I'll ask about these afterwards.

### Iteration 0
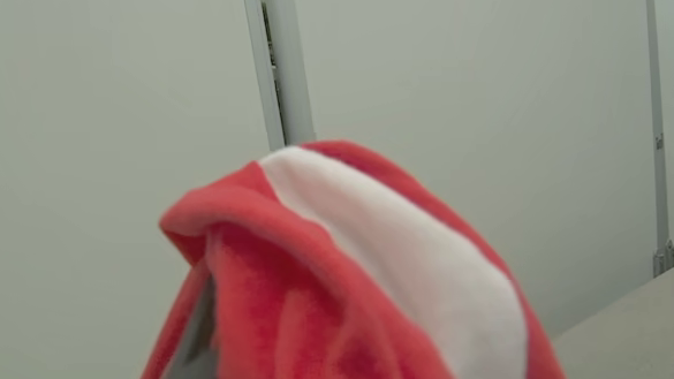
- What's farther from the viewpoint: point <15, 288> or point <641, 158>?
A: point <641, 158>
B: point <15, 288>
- A: point <641, 158>

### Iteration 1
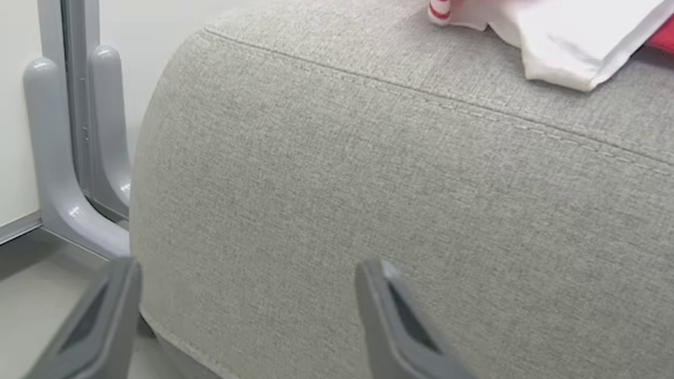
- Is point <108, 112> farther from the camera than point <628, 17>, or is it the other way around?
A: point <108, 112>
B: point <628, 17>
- A: point <108, 112>
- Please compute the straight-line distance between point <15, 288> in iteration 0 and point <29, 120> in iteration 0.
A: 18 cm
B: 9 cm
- A: 18 cm

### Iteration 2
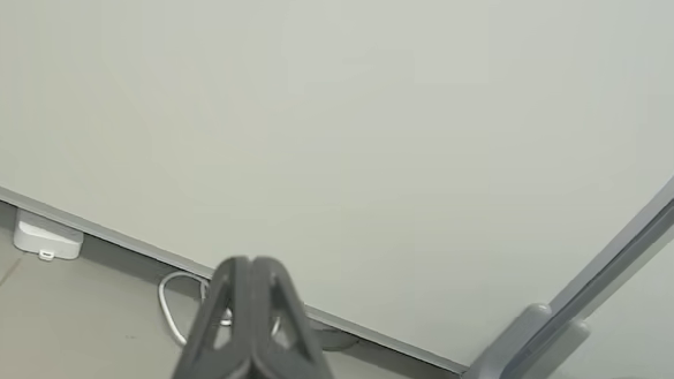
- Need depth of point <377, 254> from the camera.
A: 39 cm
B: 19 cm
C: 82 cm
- C: 82 cm
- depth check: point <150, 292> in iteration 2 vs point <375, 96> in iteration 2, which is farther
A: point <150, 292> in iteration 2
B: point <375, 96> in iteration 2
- A: point <150, 292> in iteration 2
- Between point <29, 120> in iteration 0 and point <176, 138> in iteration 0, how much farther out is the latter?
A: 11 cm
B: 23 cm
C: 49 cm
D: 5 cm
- A: 11 cm
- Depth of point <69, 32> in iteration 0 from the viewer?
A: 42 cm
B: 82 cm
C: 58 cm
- C: 58 cm
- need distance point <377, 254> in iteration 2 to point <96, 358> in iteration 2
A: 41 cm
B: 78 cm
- A: 41 cm
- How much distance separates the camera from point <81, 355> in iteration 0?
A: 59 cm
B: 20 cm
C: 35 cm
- A: 59 cm
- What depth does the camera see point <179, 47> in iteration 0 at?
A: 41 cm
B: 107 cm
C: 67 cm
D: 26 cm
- C: 67 cm
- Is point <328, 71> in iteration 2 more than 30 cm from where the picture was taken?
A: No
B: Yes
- B: Yes
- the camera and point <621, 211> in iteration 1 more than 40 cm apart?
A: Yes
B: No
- B: No
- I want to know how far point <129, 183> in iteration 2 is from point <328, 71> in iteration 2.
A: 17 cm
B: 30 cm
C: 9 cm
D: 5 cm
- B: 30 cm
